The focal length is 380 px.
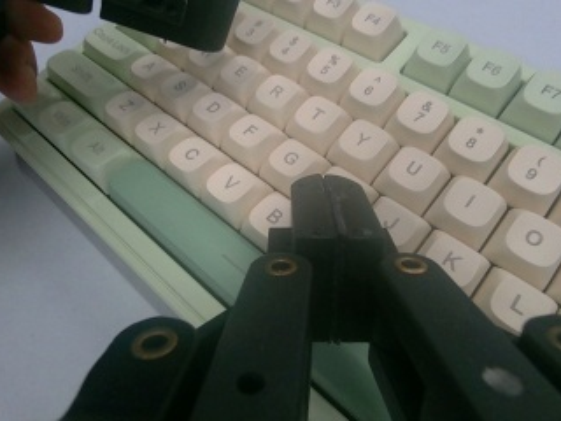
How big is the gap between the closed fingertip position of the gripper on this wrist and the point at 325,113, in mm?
43

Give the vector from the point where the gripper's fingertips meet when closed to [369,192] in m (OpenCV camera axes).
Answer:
(0.014, -0.012, 0.004)

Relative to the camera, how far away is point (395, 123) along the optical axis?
12.3 centimetres

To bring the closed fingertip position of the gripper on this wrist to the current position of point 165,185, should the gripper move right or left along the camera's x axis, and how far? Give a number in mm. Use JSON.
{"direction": "left", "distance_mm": 51}

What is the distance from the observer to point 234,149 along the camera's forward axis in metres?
0.131

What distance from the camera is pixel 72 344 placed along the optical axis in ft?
0.430

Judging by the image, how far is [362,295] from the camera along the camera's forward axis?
6.9 centimetres

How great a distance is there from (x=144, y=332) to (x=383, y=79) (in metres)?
0.112

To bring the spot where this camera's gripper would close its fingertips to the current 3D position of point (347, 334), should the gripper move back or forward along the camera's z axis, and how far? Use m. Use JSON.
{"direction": "back", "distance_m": 0.041}

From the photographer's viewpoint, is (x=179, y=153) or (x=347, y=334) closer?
(x=347, y=334)

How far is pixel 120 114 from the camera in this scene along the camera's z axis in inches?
5.60

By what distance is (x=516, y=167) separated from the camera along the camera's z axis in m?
0.107

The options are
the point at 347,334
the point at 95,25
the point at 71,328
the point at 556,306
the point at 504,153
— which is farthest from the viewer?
the point at 95,25

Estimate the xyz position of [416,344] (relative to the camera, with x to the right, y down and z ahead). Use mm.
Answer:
(18, 18, 50)

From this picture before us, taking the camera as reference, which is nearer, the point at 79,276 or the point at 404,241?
the point at 404,241

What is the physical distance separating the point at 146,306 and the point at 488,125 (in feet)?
0.418

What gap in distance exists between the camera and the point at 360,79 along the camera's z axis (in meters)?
0.131

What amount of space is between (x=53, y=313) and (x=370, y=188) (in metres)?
0.118

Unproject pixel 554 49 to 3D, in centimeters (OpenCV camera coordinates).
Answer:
(13.3, -7.8, 17.8)

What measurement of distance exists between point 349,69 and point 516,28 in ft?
0.387

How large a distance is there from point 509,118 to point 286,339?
11.4cm

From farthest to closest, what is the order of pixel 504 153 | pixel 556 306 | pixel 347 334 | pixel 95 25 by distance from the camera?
pixel 95 25
pixel 504 153
pixel 556 306
pixel 347 334

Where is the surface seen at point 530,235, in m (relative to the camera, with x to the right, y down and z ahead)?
(0.067, 0.007, 0.099)

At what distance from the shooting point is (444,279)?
2.34 inches

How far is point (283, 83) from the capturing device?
5.47 inches

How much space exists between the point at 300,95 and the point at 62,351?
120 millimetres
